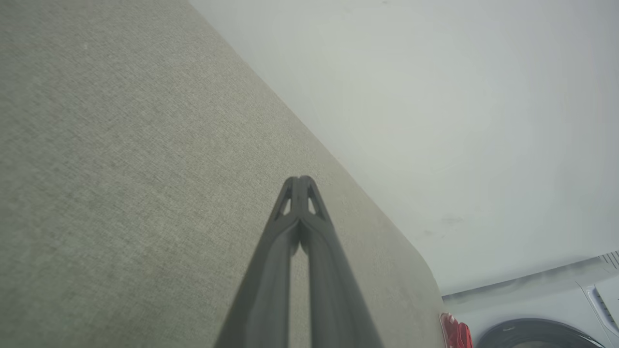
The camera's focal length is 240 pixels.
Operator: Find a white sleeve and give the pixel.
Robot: I'd need a view that shows the white sleeve, and this one doesn't.
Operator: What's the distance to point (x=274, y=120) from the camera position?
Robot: Maybe 37.4 centimeters.
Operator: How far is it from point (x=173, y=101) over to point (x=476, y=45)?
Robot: Close to 62.0 centimeters.
